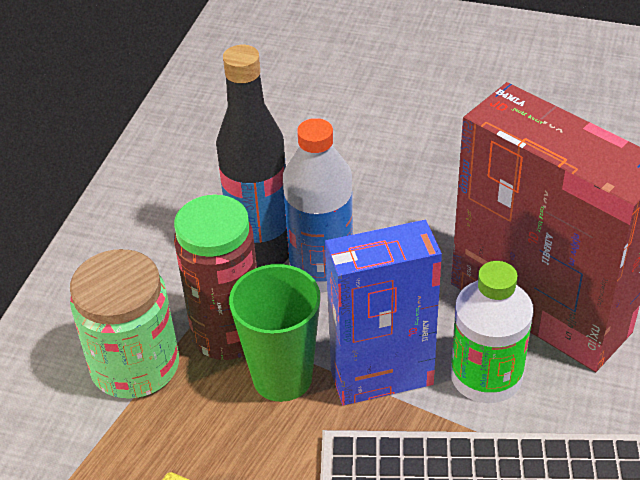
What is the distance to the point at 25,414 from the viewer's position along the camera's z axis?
97.1 cm

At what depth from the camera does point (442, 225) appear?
1112 mm

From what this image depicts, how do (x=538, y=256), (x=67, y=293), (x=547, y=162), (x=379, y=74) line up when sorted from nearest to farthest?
(x=547, y=162)
(x=538, y=256)
(x=67, y=293)
(x=379, y=74)

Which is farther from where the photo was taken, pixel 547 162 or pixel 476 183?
pixel 476 183

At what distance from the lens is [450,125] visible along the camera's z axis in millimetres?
1217

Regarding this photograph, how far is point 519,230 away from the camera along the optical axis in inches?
37.14

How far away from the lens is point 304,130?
954mm

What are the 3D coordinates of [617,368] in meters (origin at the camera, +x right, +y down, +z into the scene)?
(0.258, 0.112, 0.983)

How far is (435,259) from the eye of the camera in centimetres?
86.1

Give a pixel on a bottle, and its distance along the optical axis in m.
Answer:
(316, 198), 0.970 m

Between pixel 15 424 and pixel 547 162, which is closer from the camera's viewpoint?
pixel 547 162

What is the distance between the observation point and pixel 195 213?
92.1cm

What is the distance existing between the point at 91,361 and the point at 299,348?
180 mm

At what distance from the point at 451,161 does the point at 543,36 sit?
0.25 m

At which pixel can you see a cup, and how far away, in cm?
(277,309), 96.7 cm

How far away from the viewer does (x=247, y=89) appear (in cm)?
94.1

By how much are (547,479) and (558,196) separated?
0.22m

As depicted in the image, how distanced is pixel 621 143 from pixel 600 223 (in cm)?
6.6

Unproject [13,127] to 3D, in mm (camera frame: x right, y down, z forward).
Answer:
(-720, -264, 2659)
